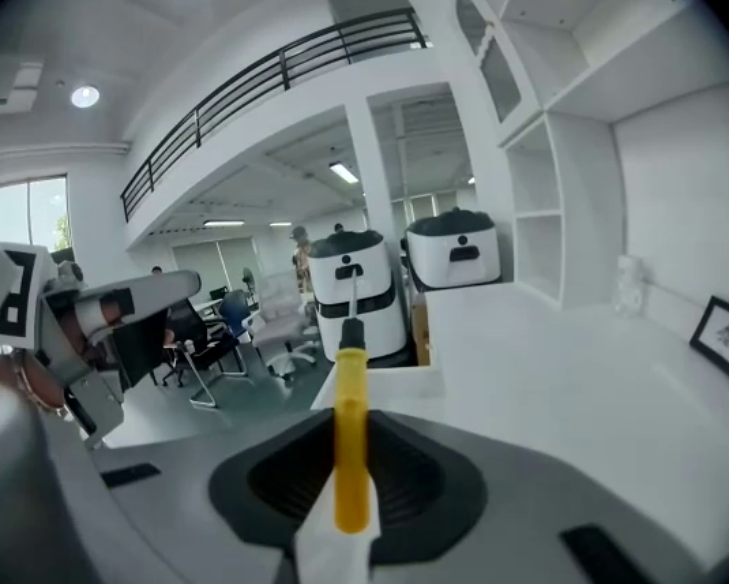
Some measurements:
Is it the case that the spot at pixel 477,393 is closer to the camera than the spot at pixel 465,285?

yes

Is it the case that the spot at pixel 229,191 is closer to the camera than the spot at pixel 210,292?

yes

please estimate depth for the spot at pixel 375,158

~1.69 metres

